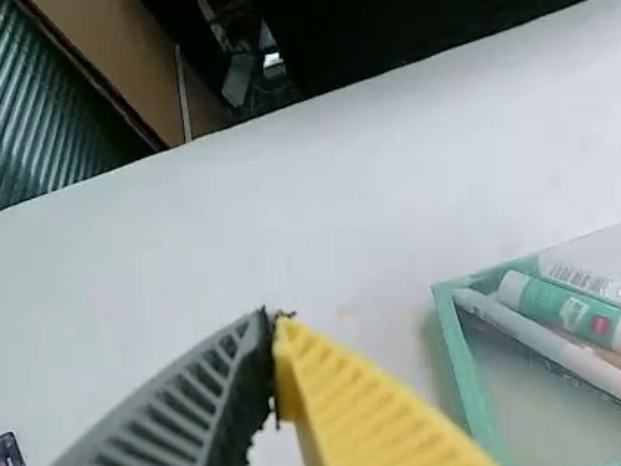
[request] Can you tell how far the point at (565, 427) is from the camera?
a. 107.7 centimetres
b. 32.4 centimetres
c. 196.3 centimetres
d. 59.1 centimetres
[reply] b. 32.4 centimetres
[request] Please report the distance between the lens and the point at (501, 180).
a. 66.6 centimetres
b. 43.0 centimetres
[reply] b. 43.0 centimetres
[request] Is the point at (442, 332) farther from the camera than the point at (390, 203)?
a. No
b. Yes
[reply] a. No
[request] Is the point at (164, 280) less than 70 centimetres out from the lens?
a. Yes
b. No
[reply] a. Yes
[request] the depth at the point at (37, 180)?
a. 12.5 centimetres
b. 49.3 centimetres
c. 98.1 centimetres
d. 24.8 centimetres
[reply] c. 98.1 centimetres
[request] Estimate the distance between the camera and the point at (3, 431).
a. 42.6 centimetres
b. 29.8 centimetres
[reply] a. 42.6 centimetres
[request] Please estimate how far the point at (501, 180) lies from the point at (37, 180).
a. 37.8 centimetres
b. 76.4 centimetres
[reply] b. 76.4 centimetres
